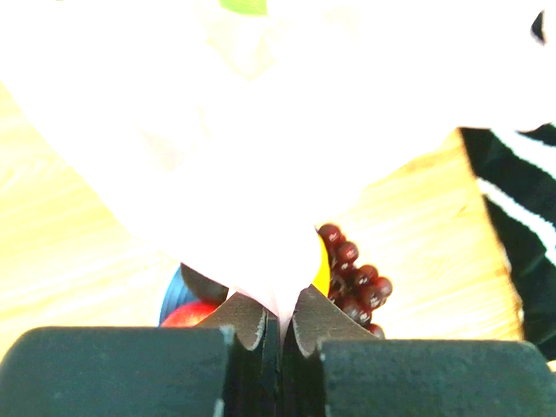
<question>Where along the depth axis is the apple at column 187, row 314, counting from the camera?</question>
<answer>29.3 centimetres</answer>
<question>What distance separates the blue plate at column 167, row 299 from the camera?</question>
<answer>33.6 centimetres</answer>
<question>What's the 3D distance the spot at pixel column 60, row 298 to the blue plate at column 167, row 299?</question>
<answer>10.0 centimetres</answer>
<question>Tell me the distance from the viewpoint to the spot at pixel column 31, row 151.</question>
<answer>34.8 centimetres</answer>
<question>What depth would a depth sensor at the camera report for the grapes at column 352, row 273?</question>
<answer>32.8 centimetres</answer>
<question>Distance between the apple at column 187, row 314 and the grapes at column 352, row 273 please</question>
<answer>14.3 centimetres</answer>
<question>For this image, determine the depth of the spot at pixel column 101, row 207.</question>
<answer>35.4 centimetres</answer>
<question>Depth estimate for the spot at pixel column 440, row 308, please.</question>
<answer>39.6 centimetres</answer>
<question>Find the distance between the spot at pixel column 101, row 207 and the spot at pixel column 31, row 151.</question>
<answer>8.1 centimetres</answer>
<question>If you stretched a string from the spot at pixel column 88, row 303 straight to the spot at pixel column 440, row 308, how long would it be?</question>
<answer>35.2 centimetres</answer>
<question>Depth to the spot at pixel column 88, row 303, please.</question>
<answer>34.6 centimetres</answer>
